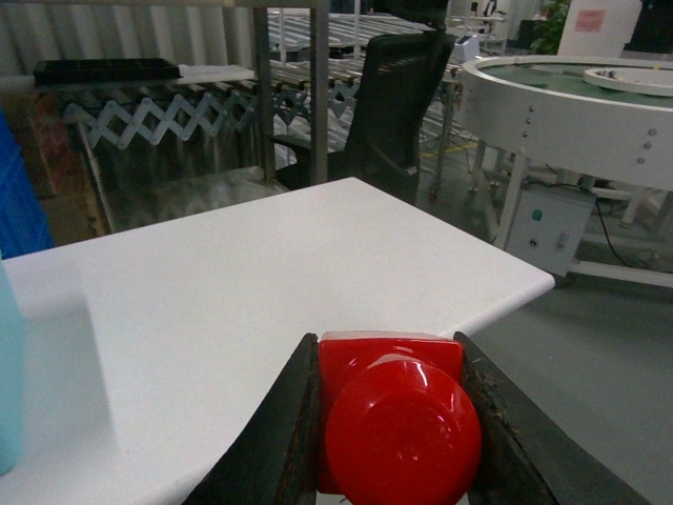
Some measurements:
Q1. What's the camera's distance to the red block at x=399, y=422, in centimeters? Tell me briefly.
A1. Roughly 7.0 centimetres from the viewpoint.

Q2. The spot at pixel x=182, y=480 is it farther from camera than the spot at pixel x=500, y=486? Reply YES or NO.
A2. YES.

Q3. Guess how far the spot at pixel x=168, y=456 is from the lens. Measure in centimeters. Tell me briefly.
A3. About 35.7 centimetres from the camera.

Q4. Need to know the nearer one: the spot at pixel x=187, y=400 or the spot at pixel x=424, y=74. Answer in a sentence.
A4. It looks like the spot at pixel x=187, y=400 is nearer.

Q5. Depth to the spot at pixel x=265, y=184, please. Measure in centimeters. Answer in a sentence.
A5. The depth is 162.7 centimetres.

